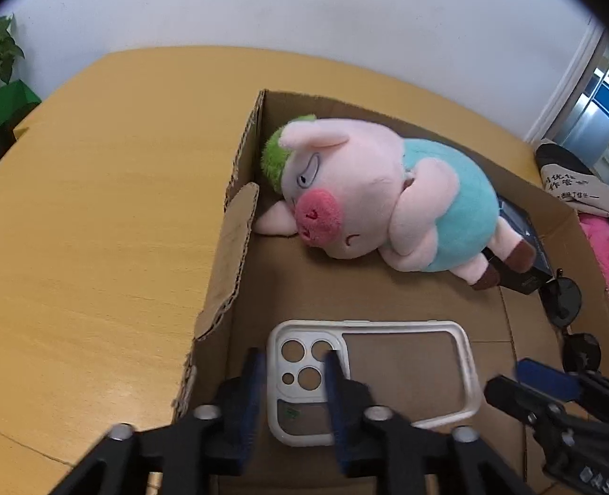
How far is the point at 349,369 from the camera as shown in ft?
0.554

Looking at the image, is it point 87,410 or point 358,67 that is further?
point 358,67

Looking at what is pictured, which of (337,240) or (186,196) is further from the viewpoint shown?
(186,196)

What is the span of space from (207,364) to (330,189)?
113mm

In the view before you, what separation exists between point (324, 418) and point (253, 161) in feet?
0.589

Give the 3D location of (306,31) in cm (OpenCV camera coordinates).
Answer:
(1.2, -52.3, 55.4)

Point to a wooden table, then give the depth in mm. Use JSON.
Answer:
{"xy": [68, 236], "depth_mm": 182}

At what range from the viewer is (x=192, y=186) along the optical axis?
240 mm

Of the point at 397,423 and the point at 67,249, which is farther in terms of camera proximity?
the point at 67,249

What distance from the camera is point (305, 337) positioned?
0.174 metres

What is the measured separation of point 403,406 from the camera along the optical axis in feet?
0.530

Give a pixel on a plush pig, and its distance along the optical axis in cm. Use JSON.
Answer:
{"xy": [385, 199], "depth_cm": 16.1}

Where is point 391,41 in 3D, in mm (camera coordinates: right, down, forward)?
(219, -523, 568)

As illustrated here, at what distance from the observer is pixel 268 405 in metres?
0.145

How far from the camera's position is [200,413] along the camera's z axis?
7.1 cm

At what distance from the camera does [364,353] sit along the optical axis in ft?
0.587

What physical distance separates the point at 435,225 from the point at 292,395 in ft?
0.449

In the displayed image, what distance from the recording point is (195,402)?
0.090 meters

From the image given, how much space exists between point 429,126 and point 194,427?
22.28 inches
